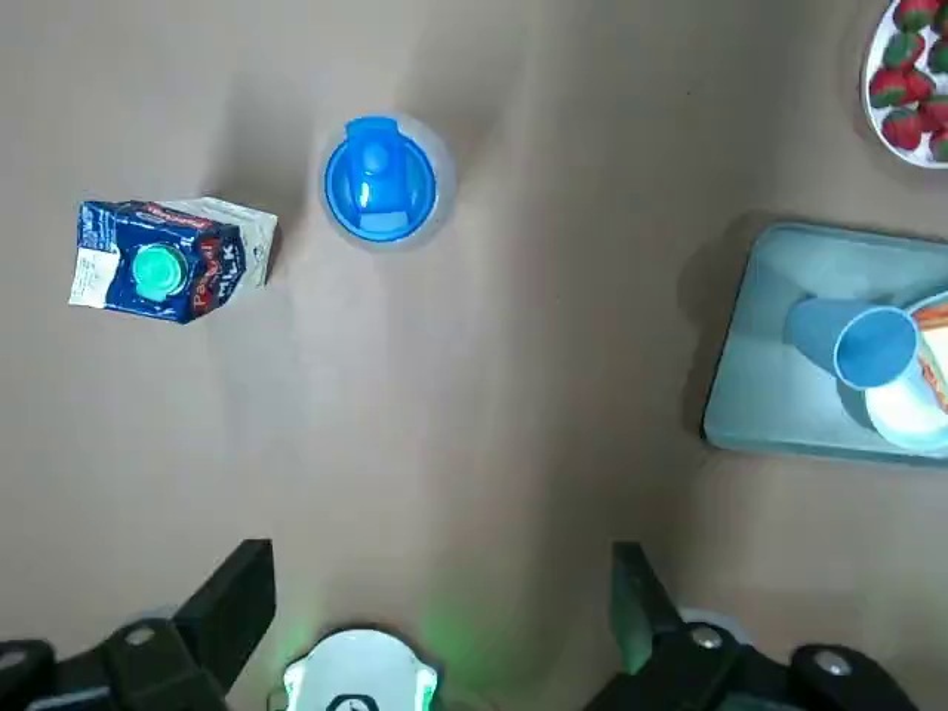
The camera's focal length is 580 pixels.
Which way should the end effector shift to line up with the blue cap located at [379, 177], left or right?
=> Left, that's it.
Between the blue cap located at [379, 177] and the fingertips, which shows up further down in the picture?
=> The fingertips are further down in the picture.
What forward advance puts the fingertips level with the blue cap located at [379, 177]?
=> 0.174 m more.
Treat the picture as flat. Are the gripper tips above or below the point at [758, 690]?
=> In the picture, the gripper tips are above the point at [758, 690].
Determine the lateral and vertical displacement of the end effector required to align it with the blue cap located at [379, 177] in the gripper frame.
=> You'd move 0.047 m left and 0.131 m up.
